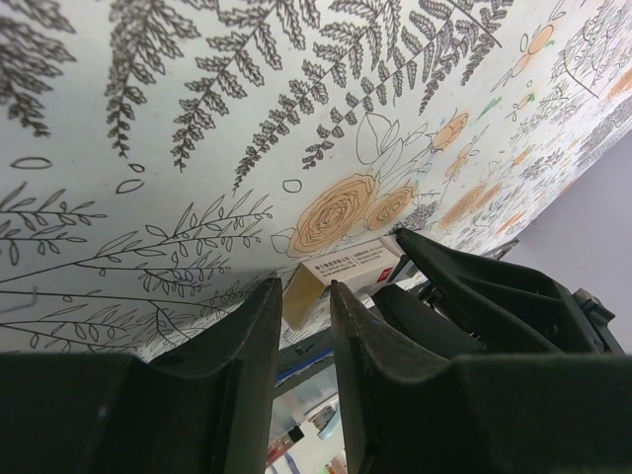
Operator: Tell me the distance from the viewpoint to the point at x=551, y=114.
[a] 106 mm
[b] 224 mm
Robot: b
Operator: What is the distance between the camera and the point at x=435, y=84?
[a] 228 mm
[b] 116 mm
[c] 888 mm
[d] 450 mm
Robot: b
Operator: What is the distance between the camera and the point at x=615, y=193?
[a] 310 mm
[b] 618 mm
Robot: b
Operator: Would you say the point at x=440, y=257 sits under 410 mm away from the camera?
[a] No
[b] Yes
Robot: b
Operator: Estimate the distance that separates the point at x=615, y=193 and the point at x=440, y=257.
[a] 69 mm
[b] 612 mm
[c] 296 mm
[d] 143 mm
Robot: b
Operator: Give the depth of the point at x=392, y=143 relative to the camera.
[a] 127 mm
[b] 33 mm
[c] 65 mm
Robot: a
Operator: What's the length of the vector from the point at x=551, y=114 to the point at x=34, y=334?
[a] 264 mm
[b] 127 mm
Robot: a
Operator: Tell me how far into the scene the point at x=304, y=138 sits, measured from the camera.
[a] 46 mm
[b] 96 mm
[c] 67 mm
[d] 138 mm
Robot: b
